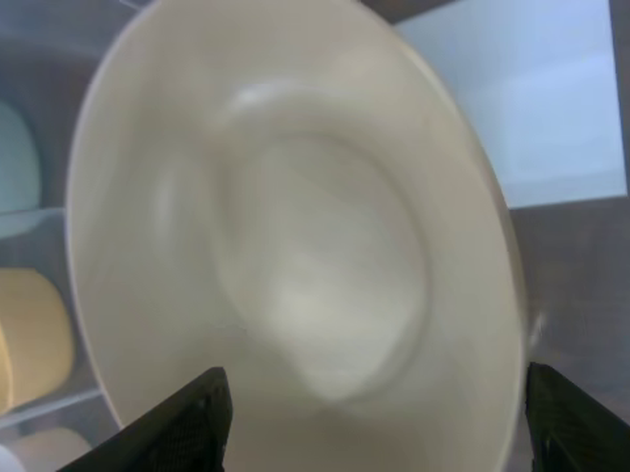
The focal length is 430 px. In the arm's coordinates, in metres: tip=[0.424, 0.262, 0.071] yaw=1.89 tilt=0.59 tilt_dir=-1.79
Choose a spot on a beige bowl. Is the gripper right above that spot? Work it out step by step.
Beige bowl: pixel (8, 302)
Going straight down, the gripper lands at: (459, 312)
Error right in the picture ≈ -0.308 m
Error up in the picture ≈ -0.040 m, after correcting for the viewing angle (in raw pixels, the point is above the landing spot)
Picture right, in the arm's axes = (cos(yaw), sin(yaw)) = (cos(1.89), sin(1.89)) = (-0.314, 0.949)
Picture up, in the arm's axes = (-sin(yaw), cos(yaw)) = (-0.949, -0.314)
Move = error right × picture right + error up × picture up = -0.308 × (-0.314, 0.949) + (-0.040) × (-0.949, -0.314) = (0.135, -0.280) m
Target = tip + move = (0.424, 0.262) + (0.135, -0.280) = (0.559, -0.018) m
Length of the move = √(0.135² + (-0.280)²) = 0.311 m
Lined up (within 0.02 m)? 0.311 ≥ 0.02, so no
